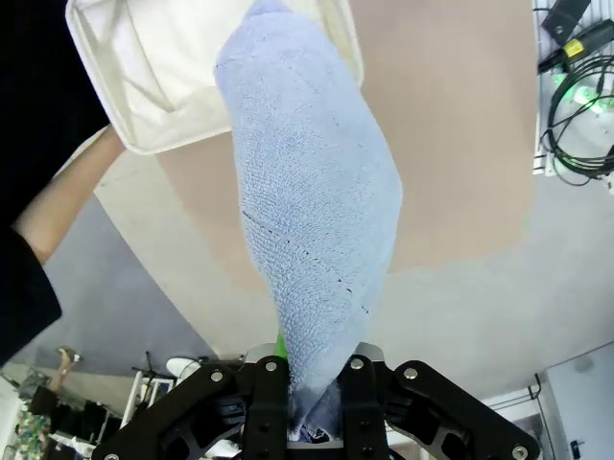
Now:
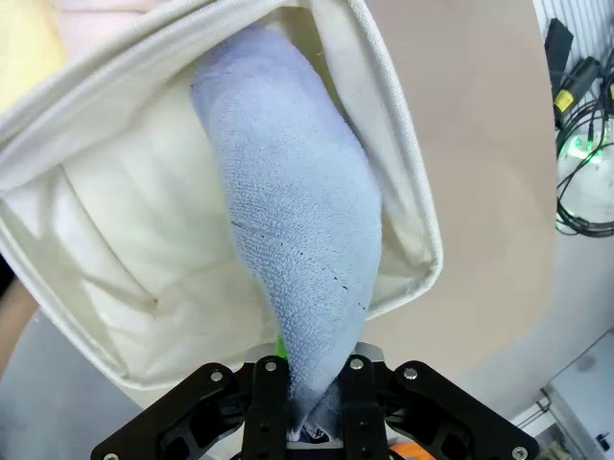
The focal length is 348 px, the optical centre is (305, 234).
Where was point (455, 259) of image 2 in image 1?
[424, 134]
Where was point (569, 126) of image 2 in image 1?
[579, 71]
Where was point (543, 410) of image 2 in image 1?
[531, 396]
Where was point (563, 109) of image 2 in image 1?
[571, 55]
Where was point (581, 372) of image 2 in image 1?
[578, 372]
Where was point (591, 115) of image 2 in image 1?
[602, 68]
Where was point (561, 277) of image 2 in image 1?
[580, 263]
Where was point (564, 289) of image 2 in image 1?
[580, 277]
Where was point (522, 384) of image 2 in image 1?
[517, 361]
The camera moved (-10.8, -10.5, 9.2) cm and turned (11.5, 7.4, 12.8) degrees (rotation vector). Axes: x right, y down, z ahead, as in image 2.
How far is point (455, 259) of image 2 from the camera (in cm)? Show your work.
Match in image 1: (424, 134)
Lens distortion: too large to triangulate
Depth by eye ≈ 41.5 cm
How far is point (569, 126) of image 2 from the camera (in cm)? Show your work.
Match in image 1: (579, 71)
Lens distortion: too large to triangulate
Depth by eye ≈ 49.5 cm
